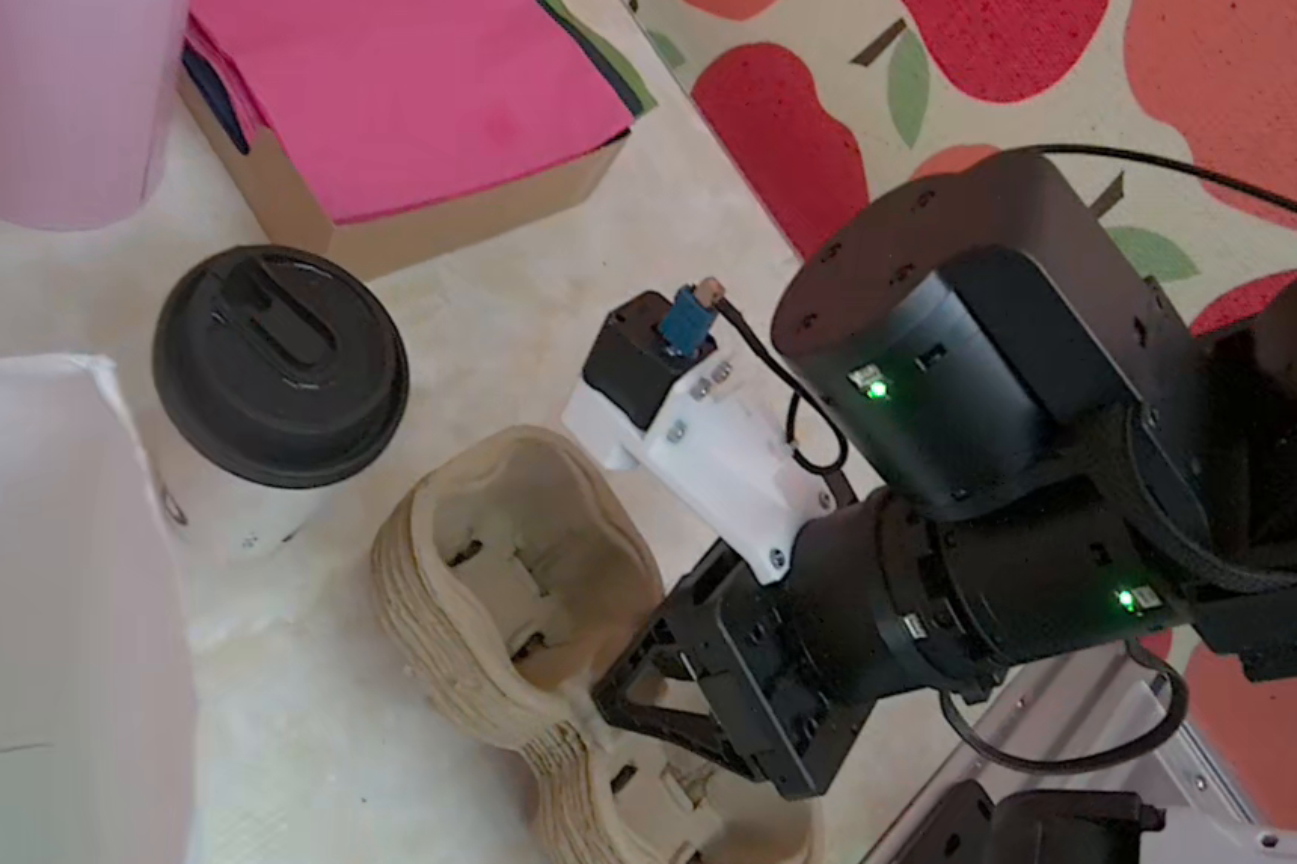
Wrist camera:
Prompt: Suppose the frame were flipped horizontally; would the top lid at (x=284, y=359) then be leftward of the pink tumbler?
Response: Yes.

Prompt: If this photo were mirrored left to right, would the pink tumbler end up on the right half?
Response: Yes.

